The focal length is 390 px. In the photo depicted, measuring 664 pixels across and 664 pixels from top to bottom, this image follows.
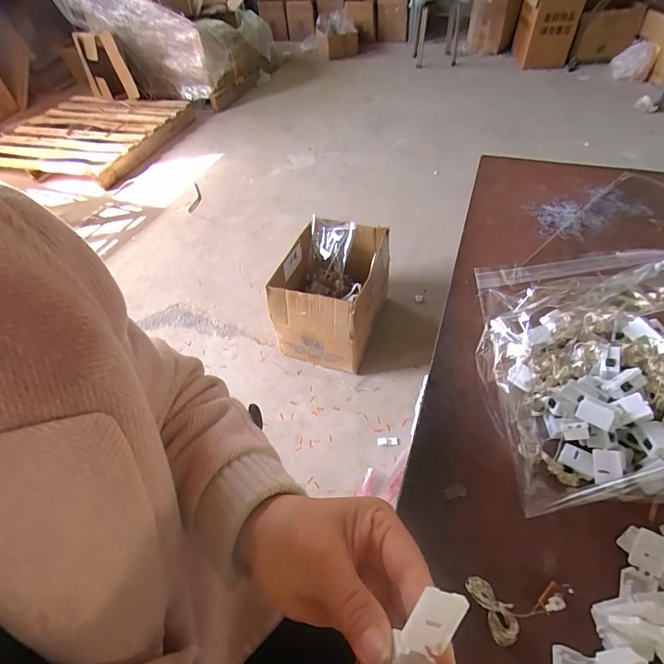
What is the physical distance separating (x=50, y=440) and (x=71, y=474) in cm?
2.1

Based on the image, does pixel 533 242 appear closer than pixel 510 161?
Yes

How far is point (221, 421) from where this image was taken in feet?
1.056

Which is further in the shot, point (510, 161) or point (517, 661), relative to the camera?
point (510, 161)

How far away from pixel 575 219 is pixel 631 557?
42.6cm

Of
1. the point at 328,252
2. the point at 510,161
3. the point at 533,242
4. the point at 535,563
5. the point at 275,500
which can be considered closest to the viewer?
the point at 275,500

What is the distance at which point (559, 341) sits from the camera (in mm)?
395

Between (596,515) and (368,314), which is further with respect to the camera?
(368,314)

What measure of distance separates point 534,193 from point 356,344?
0.640 metres

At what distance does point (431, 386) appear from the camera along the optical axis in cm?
38.8

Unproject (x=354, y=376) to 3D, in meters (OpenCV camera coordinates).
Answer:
(0.074, 0.144, 1.243)

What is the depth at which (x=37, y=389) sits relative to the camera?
0.671 feet

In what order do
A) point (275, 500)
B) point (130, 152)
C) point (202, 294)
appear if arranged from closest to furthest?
point (275, 500) < point (202, 294) < point (130, 152)

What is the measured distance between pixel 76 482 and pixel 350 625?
156 mm

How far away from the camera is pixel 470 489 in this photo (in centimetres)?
32.5

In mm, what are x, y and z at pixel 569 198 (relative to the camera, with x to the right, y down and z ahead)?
(350, -197, 569)

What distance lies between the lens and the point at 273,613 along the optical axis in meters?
0.373

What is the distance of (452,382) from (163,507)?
278mm

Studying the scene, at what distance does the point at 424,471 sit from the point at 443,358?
12.8 centimetres

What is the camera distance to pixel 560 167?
2.072ft

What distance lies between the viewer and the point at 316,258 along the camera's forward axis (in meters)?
1.302

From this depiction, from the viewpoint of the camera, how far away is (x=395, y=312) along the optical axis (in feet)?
4.714

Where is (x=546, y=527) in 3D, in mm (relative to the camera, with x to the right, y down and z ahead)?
(169, 154, 304)
